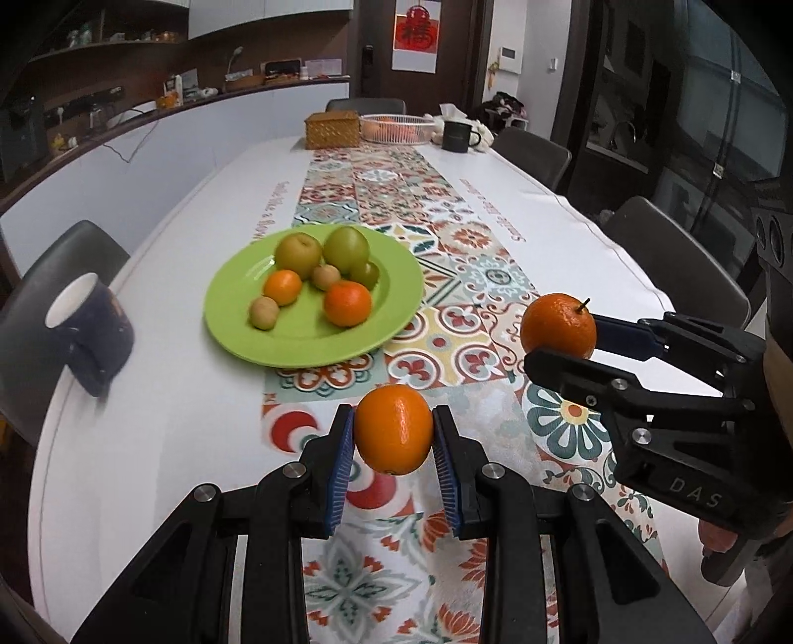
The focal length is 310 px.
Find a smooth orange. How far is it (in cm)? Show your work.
Location: (392, 425)
Endpoints: (353, 429), (432, 429)
Apparent size = 432 − 353 = 79 px
True size ≈ 2.8 cm
Depth = focal length × true size ÷ apparent size = 310 × 2.8 ÷ 79 = 11.0 cm
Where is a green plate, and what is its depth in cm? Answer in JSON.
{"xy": [301, 341], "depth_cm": 24.0}
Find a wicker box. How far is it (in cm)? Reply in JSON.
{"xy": [326, 128], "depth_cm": 70.2}
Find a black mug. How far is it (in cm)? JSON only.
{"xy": [455, 131], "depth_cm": 73.9}
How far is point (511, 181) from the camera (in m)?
0.632
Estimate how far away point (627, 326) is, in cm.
12.4
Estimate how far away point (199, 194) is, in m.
0.520
